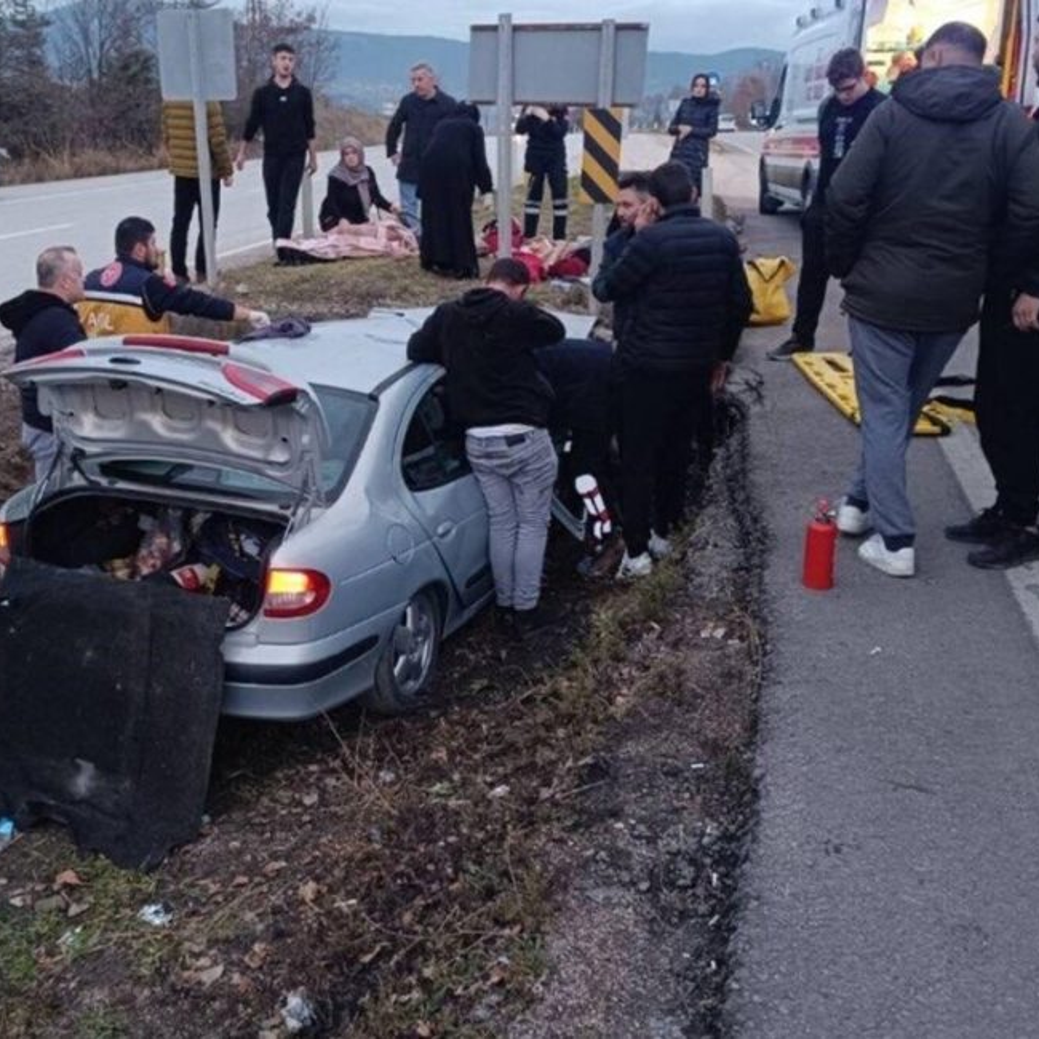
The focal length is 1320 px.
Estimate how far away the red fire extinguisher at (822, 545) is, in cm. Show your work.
Edge pixels: (824, 499), (817, 591)
Physical span ≈ 36.0 cm
Apparent span = √((824 − 817)² + (591 − 499)²) = 92 px
Depth = focal length × physical span ÷ apparent span = 1320 × 36.0 ÷ 92 = 516.5 cm
